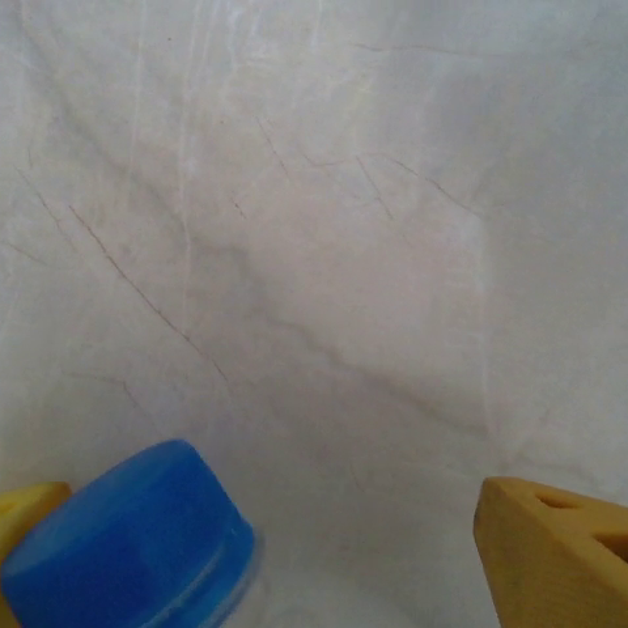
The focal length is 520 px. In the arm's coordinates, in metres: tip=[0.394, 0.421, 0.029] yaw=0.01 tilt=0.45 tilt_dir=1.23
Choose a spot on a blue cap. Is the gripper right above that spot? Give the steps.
Blue cap: pixel (149, 546)
Going straight down, the gripper lands at: (270, 497)
Error right in the picture ≈ -0.021 m
Error up in the picture ≈ 0.005 m, after correcting for the viewing angle (in raw pixels, the point is below the landing spot)
Picture right, in the arm's axes = (cos(yaw), sin(yaw)) = (cos(0.01), sin(0.01)) = (1.000, 0.010)
Picture up, in the arm's axes = (-sin(yaw), cos(yaw)) = (-0.010, 1.000)
Move = error right × picture right + error up × picture up = -0.021 × (1.000, 0.010) + 0.005 × (-0.010, 1.000) = (-0.021, 0.005) m
Target = tip + move = (0.394, 0.421) + (-0.021, 0.005) = (0.373, 0.426) m
Distance to move = √((-0.021)² + 0.005²) = 0.022 m
Lined up (within 0.02 m)? 0.022 ≥ 0.02, so no
